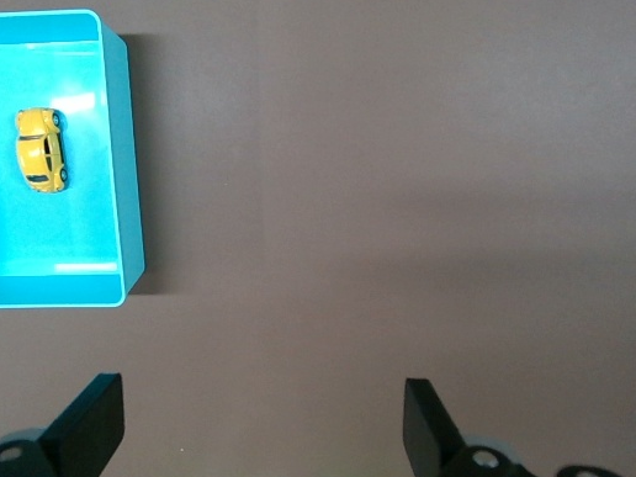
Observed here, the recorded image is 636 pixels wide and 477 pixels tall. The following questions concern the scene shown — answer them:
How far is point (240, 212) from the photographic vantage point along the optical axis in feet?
2.022

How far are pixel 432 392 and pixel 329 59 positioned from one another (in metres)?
0.513

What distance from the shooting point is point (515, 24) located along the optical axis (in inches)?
22.88

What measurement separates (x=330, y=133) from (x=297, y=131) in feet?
0.138

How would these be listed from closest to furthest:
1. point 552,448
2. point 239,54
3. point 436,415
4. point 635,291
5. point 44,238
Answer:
point 436,415, point 239,54, point 44,238, point 635,291, point 552,448

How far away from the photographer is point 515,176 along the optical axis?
62.0cm

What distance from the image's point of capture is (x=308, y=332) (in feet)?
2.142

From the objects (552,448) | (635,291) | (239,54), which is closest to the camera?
(239,54)

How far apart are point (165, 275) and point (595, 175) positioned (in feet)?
1.883

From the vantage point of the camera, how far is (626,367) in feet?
2.232

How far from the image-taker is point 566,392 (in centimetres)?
68.5

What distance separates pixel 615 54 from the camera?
59.3 cm

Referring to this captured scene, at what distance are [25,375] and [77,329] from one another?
0.105 meters

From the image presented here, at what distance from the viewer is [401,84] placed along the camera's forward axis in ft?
1.938

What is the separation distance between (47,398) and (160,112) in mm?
434

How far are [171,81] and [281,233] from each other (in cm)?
23.5

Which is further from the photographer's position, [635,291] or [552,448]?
[552,448]

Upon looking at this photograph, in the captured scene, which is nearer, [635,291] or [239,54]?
[239,54]

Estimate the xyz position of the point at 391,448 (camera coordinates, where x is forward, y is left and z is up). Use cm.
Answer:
(69.4, -10.4, -29.9)

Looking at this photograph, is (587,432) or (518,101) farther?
(587,432)

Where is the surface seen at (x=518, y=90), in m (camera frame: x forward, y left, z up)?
(0.598, -0.248, 0.184)

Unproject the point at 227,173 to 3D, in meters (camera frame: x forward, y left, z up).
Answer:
(0.605, 0.116, 0.084)

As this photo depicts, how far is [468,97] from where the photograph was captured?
0.597m
